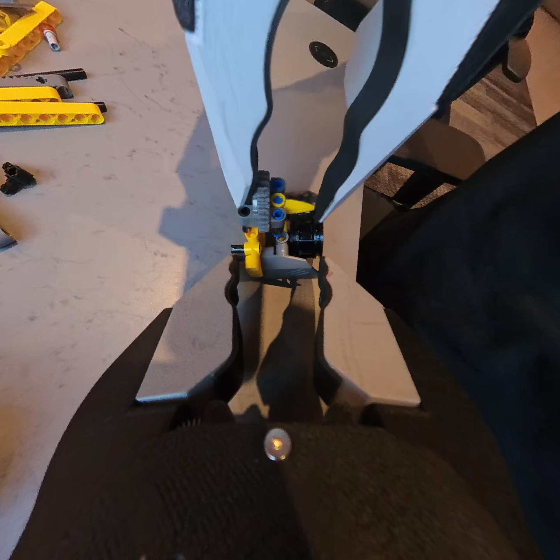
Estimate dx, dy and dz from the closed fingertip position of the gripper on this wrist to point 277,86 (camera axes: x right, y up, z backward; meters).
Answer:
(-0.002, 0.161, -0.062)

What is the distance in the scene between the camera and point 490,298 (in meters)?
0.15

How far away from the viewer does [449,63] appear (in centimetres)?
6.8

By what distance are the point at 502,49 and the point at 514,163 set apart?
0.84m

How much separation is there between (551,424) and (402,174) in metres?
1.51

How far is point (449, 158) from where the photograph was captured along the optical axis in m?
0.35

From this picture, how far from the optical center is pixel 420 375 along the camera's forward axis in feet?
0.22

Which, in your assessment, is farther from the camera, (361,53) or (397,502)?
(361,53)

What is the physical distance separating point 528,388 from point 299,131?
0.24 m

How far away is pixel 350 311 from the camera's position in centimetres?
9.1

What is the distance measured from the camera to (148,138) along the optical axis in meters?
0.16

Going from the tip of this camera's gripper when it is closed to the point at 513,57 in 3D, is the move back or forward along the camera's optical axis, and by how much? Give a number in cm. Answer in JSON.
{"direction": "forward", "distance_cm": 46.7}

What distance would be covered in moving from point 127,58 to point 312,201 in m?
0.17

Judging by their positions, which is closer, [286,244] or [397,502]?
[397,502]

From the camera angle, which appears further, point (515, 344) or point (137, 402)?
point (515, 344)

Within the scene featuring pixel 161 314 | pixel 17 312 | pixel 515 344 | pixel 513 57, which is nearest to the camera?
pixel 161 314

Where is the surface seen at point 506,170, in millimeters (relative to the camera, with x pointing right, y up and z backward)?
(162, 78, -167)

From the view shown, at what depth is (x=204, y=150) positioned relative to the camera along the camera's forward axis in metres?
0.17

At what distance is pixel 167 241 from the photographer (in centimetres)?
14.4

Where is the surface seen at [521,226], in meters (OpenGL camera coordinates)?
(0.154, 0.034, -0.149)

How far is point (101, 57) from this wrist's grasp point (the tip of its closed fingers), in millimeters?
185

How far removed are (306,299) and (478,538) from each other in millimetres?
130

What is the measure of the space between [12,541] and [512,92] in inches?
150.03

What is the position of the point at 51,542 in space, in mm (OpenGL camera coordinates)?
(-39, -45, -41)

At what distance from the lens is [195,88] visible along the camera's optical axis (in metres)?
0.18

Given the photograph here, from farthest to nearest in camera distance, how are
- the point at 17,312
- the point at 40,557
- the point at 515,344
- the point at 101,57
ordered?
the point at 101,57
the point at 515,344
the point at 17,312
the point at 40,557

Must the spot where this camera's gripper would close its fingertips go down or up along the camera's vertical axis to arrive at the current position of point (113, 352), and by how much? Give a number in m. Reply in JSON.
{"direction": "down", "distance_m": 0.052}
